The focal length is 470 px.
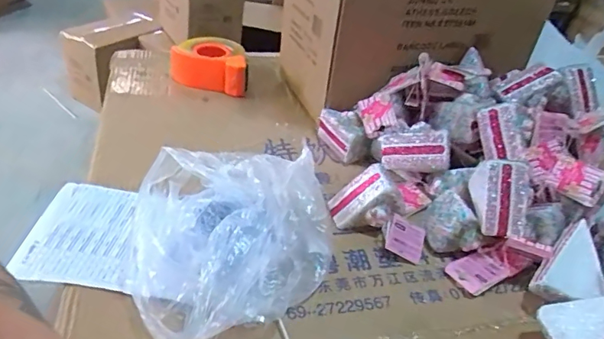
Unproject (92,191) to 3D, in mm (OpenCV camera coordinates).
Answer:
(-261, 27, 584)

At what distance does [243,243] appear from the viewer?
453 millimetres

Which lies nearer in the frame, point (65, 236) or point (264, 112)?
point (65, 236)

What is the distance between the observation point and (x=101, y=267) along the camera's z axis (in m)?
0.505

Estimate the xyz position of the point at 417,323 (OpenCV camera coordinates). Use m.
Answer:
(0.121, 0.162, 0.492)

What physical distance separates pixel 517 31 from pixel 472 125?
1.622 ft

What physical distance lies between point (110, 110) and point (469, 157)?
1.939ft

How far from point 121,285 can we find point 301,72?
496mm

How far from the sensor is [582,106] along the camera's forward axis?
0.736 meters

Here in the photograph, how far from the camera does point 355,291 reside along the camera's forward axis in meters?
0.518

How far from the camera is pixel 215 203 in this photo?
53.7 cm

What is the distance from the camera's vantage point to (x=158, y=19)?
6.659ft

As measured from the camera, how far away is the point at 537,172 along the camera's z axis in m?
0.580

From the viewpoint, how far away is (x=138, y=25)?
6.808 feet

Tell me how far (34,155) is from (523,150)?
6.741 feet

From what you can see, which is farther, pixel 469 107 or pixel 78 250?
pixel 469 107

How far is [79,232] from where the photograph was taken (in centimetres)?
53.4

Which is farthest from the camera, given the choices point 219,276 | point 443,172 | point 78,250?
point 443,172

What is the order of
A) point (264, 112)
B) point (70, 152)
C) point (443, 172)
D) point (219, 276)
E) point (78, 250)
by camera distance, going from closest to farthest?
1. point (219, 276)
2. point (78, 250)
3. point (443, 172)
4. point (264, 112)
5. point (70, 152)

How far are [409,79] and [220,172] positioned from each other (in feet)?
0.986

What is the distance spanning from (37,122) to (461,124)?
1967 millimetres

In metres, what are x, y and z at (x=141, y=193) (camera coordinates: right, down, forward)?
(-0.200, 0.030, 0.586)

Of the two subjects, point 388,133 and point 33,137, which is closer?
point 388,133
